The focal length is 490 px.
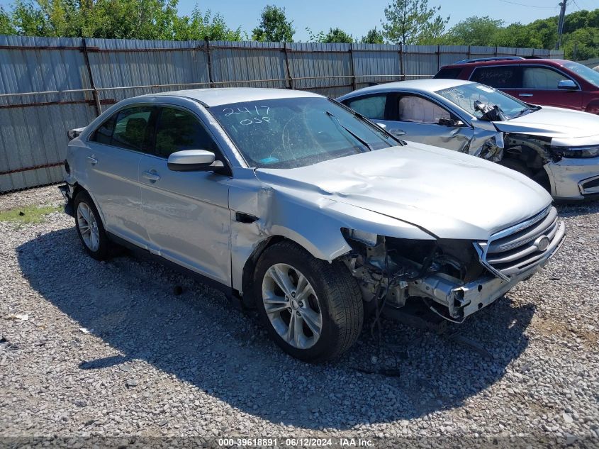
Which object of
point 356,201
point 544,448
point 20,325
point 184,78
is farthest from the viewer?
point 184,78

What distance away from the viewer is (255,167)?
11.6ft

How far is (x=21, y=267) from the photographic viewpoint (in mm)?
5328

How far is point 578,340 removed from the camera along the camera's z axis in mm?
3416

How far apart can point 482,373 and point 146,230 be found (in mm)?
2980

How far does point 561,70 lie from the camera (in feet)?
29.0

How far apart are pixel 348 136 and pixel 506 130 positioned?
308cm

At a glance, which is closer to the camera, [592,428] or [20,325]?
[592,428]

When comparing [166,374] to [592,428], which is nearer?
[592,428]

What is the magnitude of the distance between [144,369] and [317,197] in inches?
66.8

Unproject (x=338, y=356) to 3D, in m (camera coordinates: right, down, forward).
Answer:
(0.26, 0.88, 3.27)

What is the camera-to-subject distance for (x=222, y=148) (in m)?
3.67

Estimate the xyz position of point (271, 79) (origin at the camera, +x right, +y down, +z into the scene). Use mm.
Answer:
(-751, -3930, 13312)

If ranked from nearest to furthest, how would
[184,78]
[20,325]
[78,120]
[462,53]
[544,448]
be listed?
[544,448], [20,325], [78,120], [184,78], [462,53]

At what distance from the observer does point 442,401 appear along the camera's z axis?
2.92 meters

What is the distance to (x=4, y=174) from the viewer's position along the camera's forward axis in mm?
8828

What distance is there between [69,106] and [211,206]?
24.3ft

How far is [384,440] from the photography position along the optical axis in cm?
264

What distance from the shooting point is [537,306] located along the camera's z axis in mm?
3912

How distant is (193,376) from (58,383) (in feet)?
3.02

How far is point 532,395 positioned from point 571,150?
13.5 feet

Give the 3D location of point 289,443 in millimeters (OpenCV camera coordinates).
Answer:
(-54, 1189, 2658)
